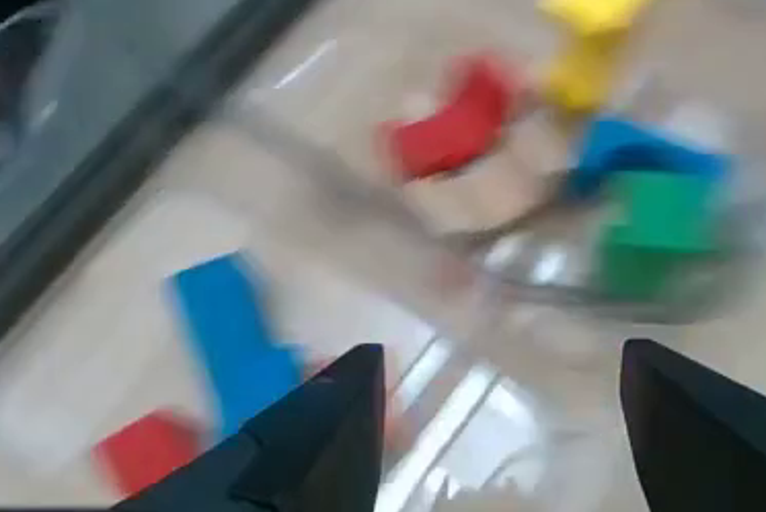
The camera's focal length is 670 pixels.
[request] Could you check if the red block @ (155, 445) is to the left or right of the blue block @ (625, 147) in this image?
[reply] left
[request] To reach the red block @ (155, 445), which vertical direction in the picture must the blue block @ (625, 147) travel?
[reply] down
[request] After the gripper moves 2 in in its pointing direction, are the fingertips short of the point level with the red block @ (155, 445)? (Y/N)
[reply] Y
